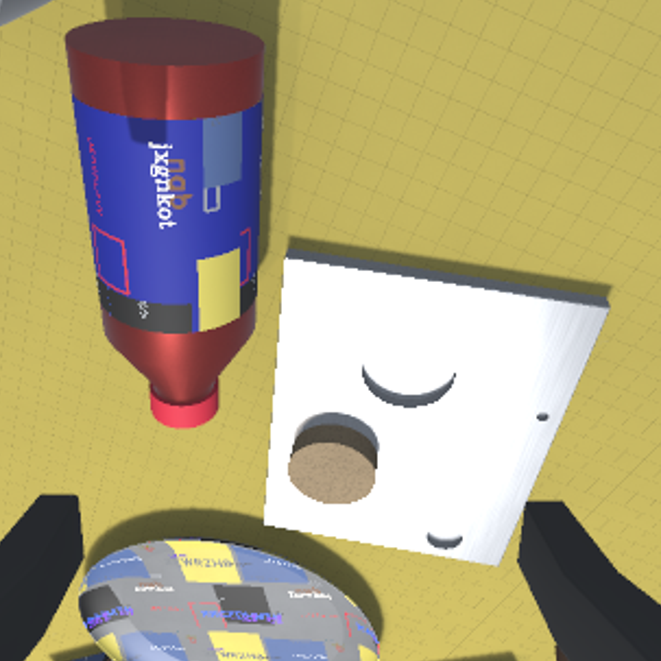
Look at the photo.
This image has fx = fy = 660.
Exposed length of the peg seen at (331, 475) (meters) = 0.013
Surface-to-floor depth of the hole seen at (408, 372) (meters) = 0.006
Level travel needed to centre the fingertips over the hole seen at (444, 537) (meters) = 0.170
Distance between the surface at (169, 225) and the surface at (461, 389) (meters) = 0.154
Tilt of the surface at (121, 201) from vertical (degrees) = 75
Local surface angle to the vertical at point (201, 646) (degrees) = 90
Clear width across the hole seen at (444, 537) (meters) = 0.019
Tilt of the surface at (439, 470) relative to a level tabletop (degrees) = 0
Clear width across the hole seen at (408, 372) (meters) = 0.042
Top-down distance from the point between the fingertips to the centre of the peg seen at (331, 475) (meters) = 0.108
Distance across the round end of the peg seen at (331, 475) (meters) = 0.043
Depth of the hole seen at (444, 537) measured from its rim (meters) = 0.004
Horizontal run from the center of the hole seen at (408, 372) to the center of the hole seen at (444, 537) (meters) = 0.114
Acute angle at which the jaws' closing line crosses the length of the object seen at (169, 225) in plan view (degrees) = 87
